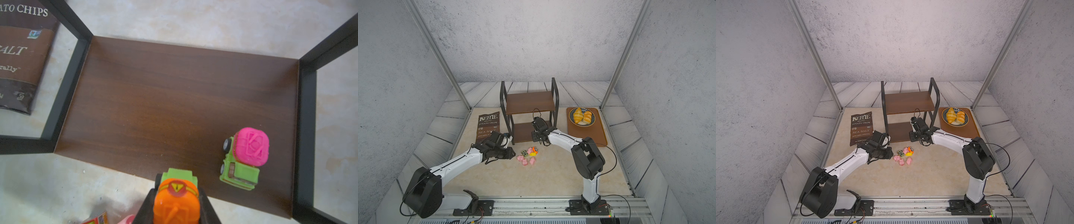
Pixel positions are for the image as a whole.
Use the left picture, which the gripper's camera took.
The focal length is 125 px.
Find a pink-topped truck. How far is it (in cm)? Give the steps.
Position in the image: (245, 159)
Edge pixels: (235, 186), (252, 128)
Span in the image = sqrt((252 - 235)**2 + (186 - 128)**2) = 60 px
Physical span ~ 5.3 cm
Distance = focal length * physical span / span in the image = 125 * 5.3 / 60 = 11.0 cm
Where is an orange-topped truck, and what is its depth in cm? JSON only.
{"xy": [176, 203], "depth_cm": 6.2}
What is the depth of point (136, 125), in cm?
15.4
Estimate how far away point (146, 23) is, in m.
0.225
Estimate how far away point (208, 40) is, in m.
0.207
